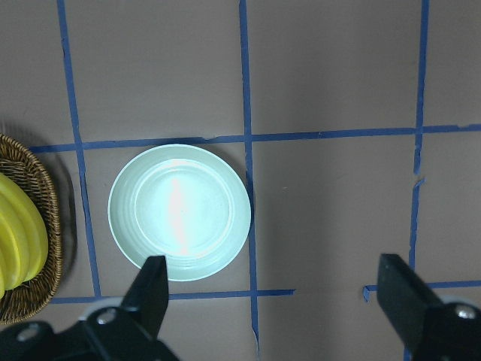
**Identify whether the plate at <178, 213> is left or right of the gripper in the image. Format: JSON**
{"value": "left"}

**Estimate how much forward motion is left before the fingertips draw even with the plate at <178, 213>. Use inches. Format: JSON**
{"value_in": 13.2}

